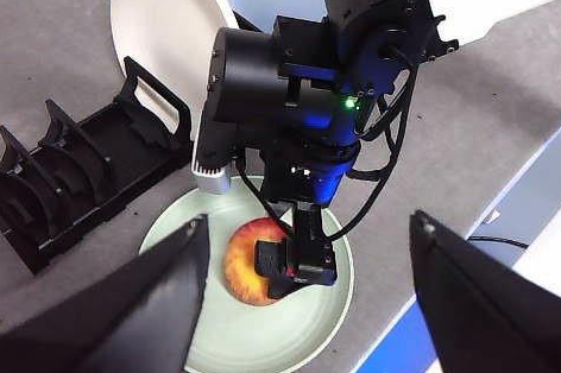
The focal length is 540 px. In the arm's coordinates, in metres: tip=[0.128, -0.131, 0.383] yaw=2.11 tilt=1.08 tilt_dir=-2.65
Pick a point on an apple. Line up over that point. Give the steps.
Apple: at (245, 265)
Where the gripper would land: below the picture
Gap right in the picture ≈ -0.033 m
Gap up in the picture ≈ 0.146 m
Picture right, in the arm's axes = (cos(yaw), sin(yaw)) = (cos(2.11), sin(2.11)) = (-0.513, 0.858)
Picture up, in the arm's axes = (-sin(yaw), cos(yaw)) = (-0.858, -0.513)
Move = gap right · picture right + gap up · picture up = -0.033 · (-0.513, 0.858) + 0.146 · (-0.858, -0.513) = (-0.108, -0.103) m
New position = tip + move = (0.128, -0.131) + (-0.108, -0.103) = (0.020, -0.234) m
Distance to move = √((-0.108)² + (-0.103)²) = 0.149 m
Lined up before the move (within 0.02 m)? 0.149 ≥ 0.02, so no
